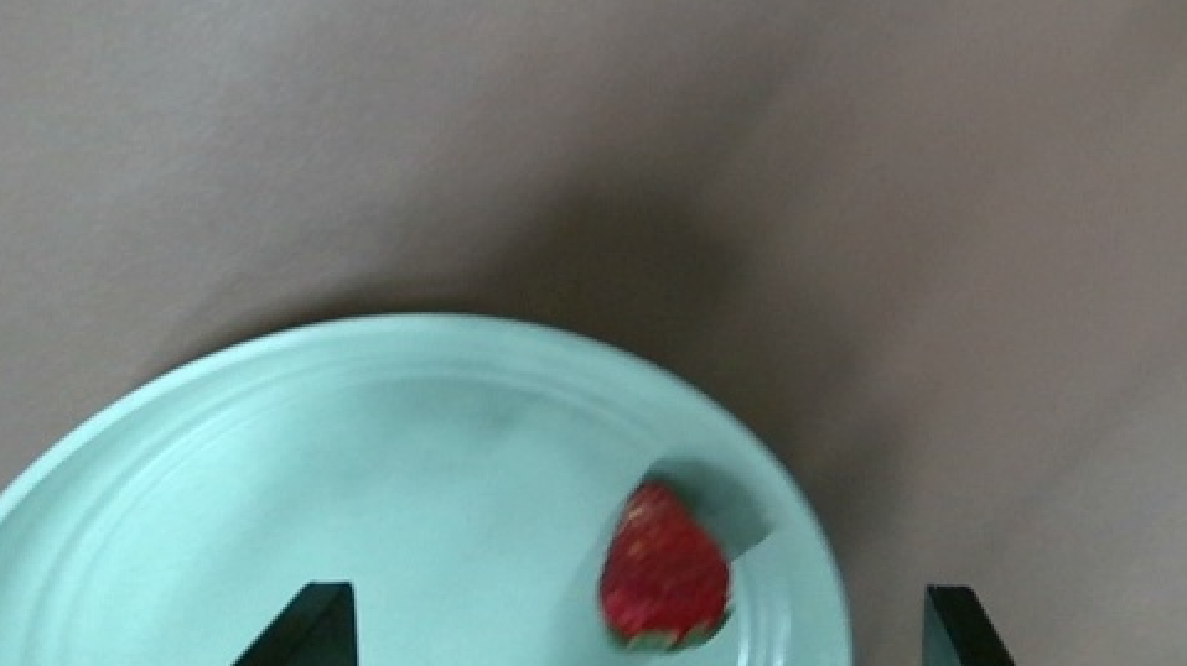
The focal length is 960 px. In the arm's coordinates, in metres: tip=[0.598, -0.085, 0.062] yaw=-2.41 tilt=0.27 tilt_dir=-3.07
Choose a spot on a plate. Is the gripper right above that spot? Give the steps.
Plate: at (276, 506)
Spot straight below the gripper: (602, 446)
Error right in the picture ≈ -0.073 m
Error up in the picture ≈ -0.006 m
Picture right, in the arm's axes = (cos(yaw), sin(yaw)) = (cos(-2.41), sin(-2.41)) = (-0.744, -0.668)
Picture up, in the arm's axes = (-sin(yaw), cos(yaw)) = (0.668, -0.744)
Move = error right * picture right + error up * picture up = -0.073 * (-0.744, -0.668) + (-0.006) * (0.668, -0.744) = (0.050, 0.053) m
New position = tip + move = (0.598, -0.085) + (0.050, 0.053) = (0.648, -0.032) m
Distance to move = sqrt(0.050^2 + 0.053^2) = 0.073 m
Lined up (within 0.02 m)? 0.073 >= 0.02, so no
